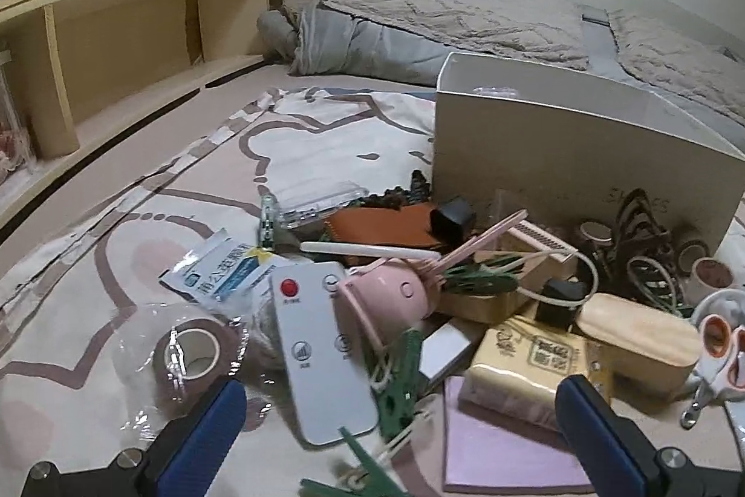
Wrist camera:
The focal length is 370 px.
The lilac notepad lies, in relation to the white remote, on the right side of it in the image.
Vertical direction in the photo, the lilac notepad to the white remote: up.
